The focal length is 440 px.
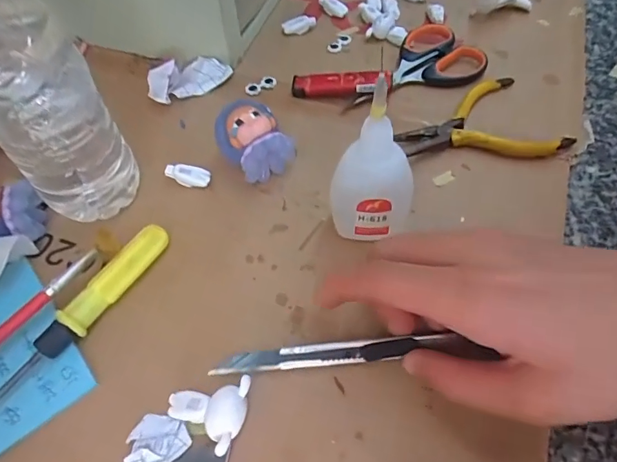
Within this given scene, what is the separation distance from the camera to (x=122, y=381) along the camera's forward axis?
0.745 feet

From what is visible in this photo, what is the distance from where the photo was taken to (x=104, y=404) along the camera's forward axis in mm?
221

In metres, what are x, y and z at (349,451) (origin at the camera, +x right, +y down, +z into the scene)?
(0.019, 0.102, 0.205)

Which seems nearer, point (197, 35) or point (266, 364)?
point (266, 364)

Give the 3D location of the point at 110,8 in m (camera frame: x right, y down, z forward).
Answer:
(-0.156, -0.175, 0.350)

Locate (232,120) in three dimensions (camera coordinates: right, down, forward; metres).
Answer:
(-0.048, -0.070, 0.281)

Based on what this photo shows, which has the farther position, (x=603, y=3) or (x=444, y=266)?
(x=603, y=3)

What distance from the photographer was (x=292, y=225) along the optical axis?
279 mm

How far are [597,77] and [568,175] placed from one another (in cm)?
11.7

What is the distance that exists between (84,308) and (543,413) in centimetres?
21.9

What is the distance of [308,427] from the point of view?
210 mm

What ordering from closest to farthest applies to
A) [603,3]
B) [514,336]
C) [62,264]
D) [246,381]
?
[514,336] → [246,381] → [62,264] → [603,3]

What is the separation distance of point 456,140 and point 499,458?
191mm

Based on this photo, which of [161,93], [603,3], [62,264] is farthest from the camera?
[603,3]

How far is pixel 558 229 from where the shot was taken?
0.276 meters

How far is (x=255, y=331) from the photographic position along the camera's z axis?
0.241m

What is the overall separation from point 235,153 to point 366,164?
0.100 meters

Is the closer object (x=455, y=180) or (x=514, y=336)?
(x=514, y=336)

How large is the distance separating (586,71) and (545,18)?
6.4cm

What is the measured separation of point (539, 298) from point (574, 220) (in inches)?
5.63

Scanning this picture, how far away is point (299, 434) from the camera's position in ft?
0.684

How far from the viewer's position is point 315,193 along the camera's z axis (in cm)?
29.3

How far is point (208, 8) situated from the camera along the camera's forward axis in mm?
324
